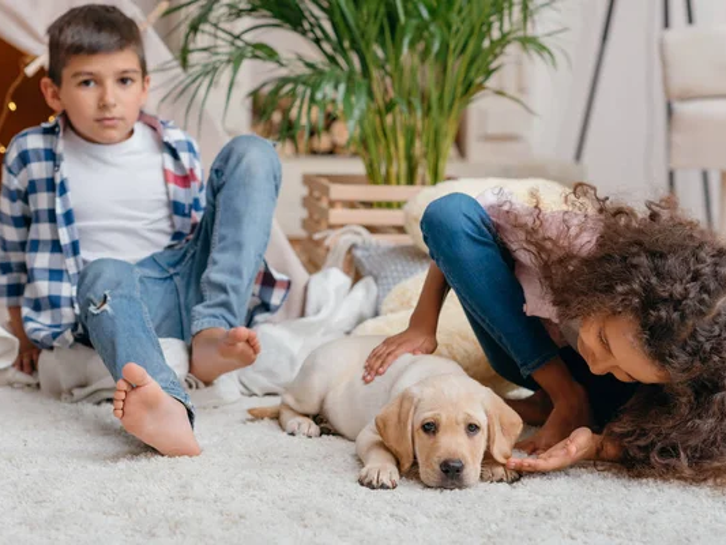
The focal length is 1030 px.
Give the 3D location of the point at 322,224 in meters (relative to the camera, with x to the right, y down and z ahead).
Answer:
(-0.10, -0.12, 2.53)

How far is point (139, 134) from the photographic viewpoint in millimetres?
1822

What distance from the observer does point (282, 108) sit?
356 centimetres

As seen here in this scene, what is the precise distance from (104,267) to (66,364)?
0.23 m

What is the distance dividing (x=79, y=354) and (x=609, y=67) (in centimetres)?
239

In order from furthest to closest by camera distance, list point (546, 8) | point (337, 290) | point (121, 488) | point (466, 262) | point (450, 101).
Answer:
1. point (546, 8)
2. point (450, 101)
3. point (337, 290)
4. point (466, 262)
5. point (121, 488)

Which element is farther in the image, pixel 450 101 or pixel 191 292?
pixel 450 101

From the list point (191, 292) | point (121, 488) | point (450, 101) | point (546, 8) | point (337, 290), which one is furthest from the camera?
point (546, 8)

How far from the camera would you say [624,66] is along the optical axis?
3.47 meters

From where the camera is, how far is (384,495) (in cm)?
112

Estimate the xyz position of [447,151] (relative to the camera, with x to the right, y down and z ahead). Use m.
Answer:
(0.21, -0.30, 2.53)

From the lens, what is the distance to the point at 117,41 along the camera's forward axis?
5.57ft

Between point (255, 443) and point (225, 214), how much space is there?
0.40 meters

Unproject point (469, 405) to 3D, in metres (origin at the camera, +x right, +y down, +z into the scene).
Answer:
(0.12, 0.15, 1.18)

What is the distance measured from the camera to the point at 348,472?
122cm

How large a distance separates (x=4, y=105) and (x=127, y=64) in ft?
3.48

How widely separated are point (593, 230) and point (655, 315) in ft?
0.61

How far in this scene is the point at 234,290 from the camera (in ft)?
5.08

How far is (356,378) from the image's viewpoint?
1408 millimetres

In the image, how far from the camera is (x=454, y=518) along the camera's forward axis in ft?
3.46

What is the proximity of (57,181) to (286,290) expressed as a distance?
1.45 ft

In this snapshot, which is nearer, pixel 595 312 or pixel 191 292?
pixel 595 312

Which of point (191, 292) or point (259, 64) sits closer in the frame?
point (191, 292)
